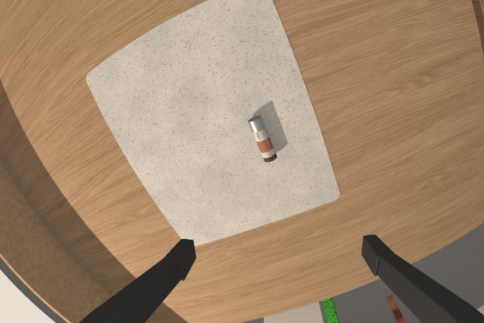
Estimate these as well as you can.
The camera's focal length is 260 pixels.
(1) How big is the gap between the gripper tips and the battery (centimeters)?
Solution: Approx. 25.4 cm.
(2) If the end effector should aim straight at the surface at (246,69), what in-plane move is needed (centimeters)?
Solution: 4.4 cm to the left, 14.3 cm up.
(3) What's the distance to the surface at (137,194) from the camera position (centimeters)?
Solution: Approx. 42.7 cm.
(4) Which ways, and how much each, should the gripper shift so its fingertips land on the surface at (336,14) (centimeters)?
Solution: 8.6 cm to the right, 22.7 cm up, 22.6 cm forward.
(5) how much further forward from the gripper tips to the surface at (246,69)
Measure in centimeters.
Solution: Approx. 24.1 cm.
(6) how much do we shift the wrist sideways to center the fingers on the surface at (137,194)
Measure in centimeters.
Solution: 26.0 cm to the left.
